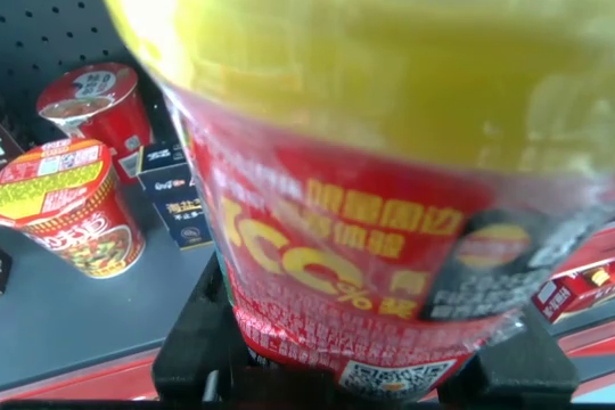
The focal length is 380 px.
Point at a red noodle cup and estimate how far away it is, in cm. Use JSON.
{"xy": [52, 197], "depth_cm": 27.2}
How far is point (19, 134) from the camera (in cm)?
40.1
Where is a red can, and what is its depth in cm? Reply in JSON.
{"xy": [90, 103], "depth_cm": 34.6}
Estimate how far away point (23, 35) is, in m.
0.360
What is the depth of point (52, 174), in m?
0.287
